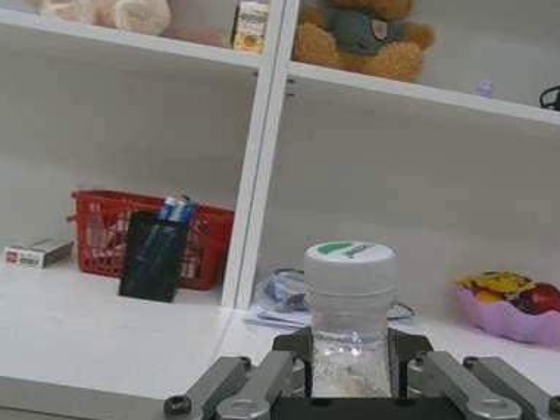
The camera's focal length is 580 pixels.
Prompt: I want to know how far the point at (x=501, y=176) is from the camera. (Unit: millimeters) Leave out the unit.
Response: 1017

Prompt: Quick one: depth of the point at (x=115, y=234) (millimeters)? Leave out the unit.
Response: 862

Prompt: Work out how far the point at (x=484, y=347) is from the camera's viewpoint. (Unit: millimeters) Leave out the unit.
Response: 799

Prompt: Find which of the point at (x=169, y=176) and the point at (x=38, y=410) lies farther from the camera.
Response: point at (x=169, y=176)

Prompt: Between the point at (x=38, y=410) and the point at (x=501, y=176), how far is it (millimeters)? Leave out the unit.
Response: 838

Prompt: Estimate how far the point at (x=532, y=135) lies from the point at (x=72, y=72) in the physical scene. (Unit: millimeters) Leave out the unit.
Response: 792

